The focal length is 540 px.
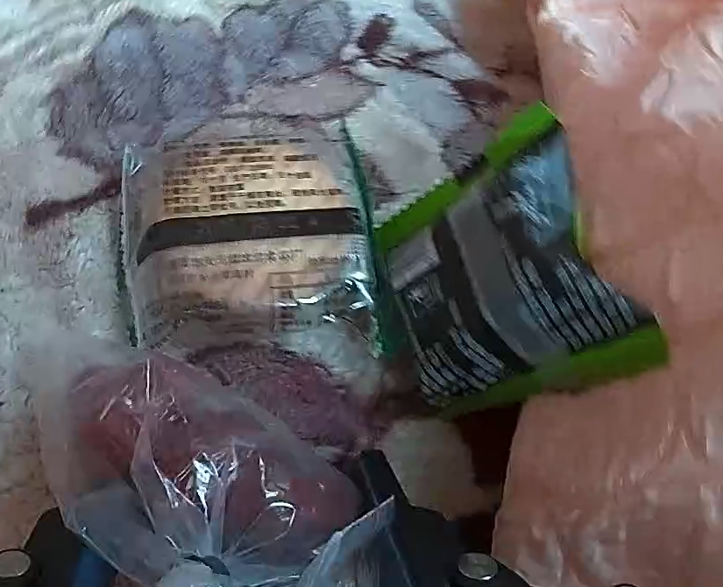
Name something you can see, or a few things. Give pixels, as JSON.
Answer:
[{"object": "clear bag", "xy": [220, 490]}]

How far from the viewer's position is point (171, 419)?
9.4cm

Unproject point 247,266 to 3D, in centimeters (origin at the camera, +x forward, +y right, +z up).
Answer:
(11.5, -2.5, 0.6)

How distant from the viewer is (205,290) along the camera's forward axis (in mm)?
111

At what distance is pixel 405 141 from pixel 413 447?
97 millimetres

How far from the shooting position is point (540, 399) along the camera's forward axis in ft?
0.379

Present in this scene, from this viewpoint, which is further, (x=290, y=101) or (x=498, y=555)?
(x=290, y=101)

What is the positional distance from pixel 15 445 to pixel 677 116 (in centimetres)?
18.4

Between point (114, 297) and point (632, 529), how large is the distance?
0.131 meters

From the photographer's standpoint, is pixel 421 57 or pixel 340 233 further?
pixel 421 57

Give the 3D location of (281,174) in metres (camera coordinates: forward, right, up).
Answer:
(0.128, -0.019, 0.029)

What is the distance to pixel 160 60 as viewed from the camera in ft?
0.563

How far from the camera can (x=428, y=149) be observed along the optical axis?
0.173 m

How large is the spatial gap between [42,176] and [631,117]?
170 mm

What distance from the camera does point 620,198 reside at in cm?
11.8

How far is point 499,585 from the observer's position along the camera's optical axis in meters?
0.074

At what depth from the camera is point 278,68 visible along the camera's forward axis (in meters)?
0.180

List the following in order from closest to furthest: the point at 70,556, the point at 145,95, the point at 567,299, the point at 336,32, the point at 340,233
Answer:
the point at 70,556 → the point at 567,299 → the point at 340,233 → the point at 145,95 → the point at 336,32
